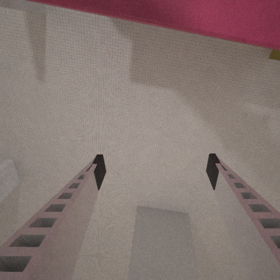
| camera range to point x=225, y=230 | 1.67 m |
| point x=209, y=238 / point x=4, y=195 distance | 1.96 m |
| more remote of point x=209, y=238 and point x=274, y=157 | Point x=209, y=238 |
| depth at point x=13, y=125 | 1.25 m |
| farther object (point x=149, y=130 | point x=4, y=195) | Point x=4, y=195 |
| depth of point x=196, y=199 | 1.47 m |
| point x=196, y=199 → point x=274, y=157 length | 0.69 m |
